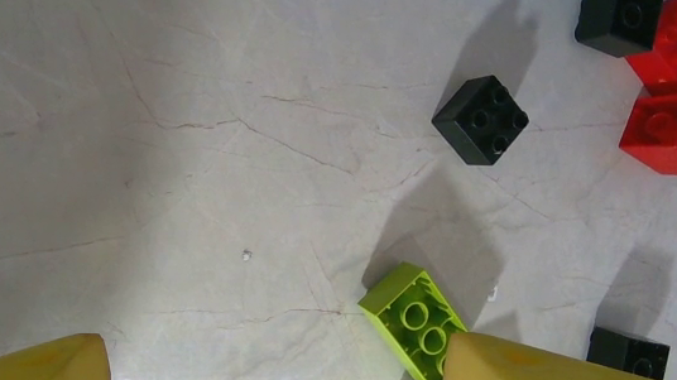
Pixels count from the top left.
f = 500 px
<question>gripper axis vs the lime-green brick at (407, 307): inside 5 cm?</question>
<answer>No</answer>
<question>30 cm forward along the gripper axis — would that still leave it short of the black cube at (620, 10)?</question>
<answer>No</answer>
<question>Need the left-right offset of the red lego at (653, 133) wrt the fingertips. Answer in a sentence.</question>
<answer>The lateral move that lines the hand up with the red lego at (653, 133) is 20.8 cm right.</answer>
<question>Give me the range from the camera to the red lego at (653, 133). Answer in a sentence.</question>
<answer>Seen from the camera, the red lego at (653, 133) lies at a depth of 26.8 cm.</answer>
<question>The gripper must shift which way to line up with the black cube at (620, 10), left or right? Answer in a sentence.</question>
<answer>The side of the gripper that the black cube at (620, 10) is on is the right.</answer>
<question>How far does the TCP still need to travel forward to reach the level of the lime-green brick at (407, 307)? Answer in a sentence.</question>
<answer>Looking down the gripper's axis, the fingertips are behind the lime-green brick at (407, 307) by 10.7 cm.</answer>
